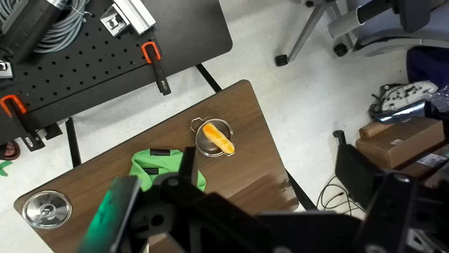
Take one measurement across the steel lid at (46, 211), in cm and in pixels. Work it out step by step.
Real size ≈ 9.5 cm
Opposite edges: (46, 190), (46, 229)
Size in pixels = 229 - 190 = 39 px
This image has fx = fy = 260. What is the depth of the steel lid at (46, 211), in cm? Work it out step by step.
Depth = focal length * real size / size in pixels = 260 * 9.5 / 39 = 63.3 cm
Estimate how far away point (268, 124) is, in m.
1.492
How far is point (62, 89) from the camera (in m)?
0.494
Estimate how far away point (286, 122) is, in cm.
152.2
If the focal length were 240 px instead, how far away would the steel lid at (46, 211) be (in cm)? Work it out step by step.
Depth = focal length * real size / size in pixels = 240 * 9.5 / 39 = 58.5 cm
